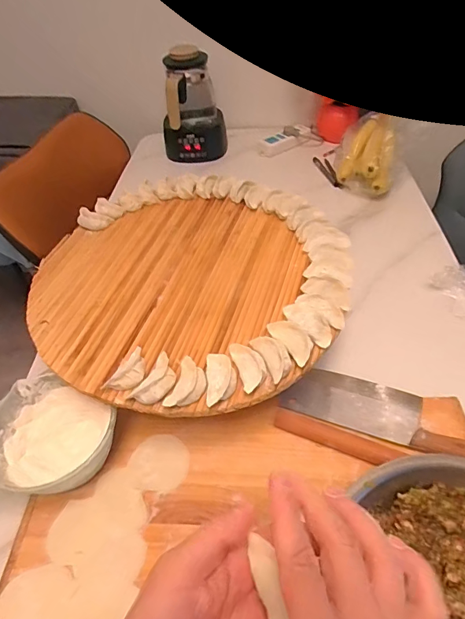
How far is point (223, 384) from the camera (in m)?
0.462
